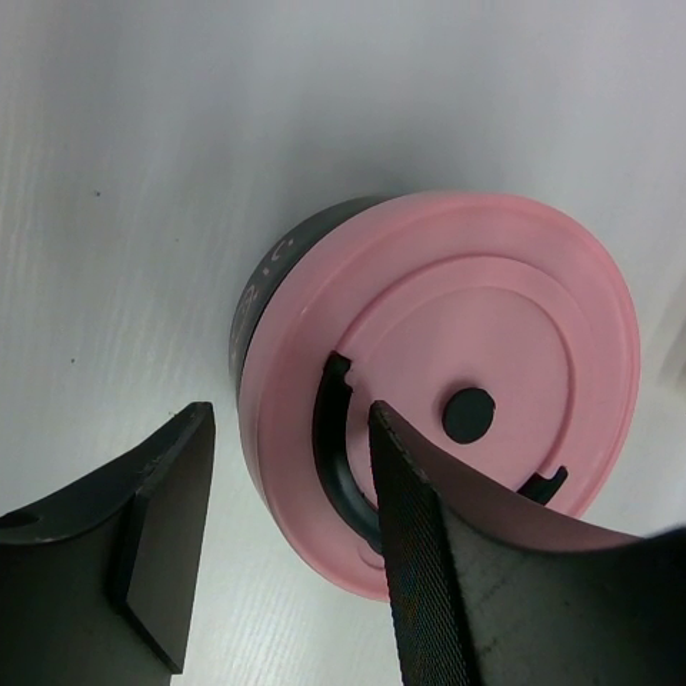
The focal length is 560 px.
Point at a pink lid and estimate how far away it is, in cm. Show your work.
Pixel: (445, 293)
Opposite edges: (248, 459), (627, 296)
Apparent span = √((627 - 248)² + (459 - 296)²) = 413 px
Actual span ≈ 12.0 cm
Distance from the camera = focal length × actual span / apparent span = 560 × 12.0 / 413 = 16.3 cm
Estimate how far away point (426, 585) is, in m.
0.085
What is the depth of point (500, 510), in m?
0.077
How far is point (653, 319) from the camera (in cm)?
25.6
